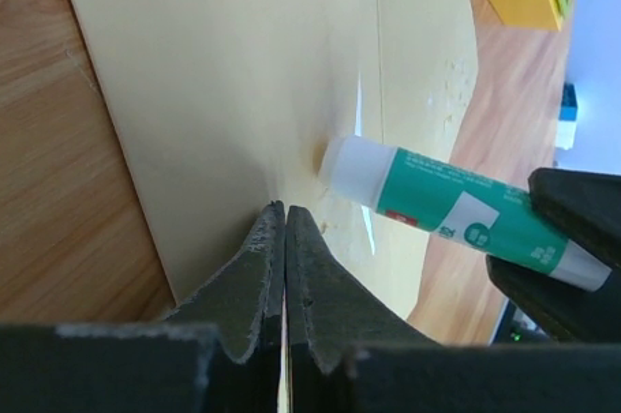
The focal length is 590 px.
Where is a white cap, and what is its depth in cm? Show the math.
Location: (358, 158)
Opposite edges: (323, 156), (385, 178)
Size in the image = √((385 - 323)² + (178 - 156)²) = 66 px
Physical size ≈ 1.8 cm
Depth = focal length · physical size / size in the image = 590 · 1.8 / 66 = 16.1 cm
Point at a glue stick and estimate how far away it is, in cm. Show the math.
Location: (451, 202)
Opposite edges: (457, 240), (480, 176)
Size in the image = √((480 - 457)² + (240 - 176)²) = 68 px
Physical size ≈ 1.8 cm
Depth = focal length · physical size / size in the image = 590 · 1.8 / 68 = 15.6 cm
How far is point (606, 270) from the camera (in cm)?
14.5
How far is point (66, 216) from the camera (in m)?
0.099
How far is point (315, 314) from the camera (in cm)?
8.1
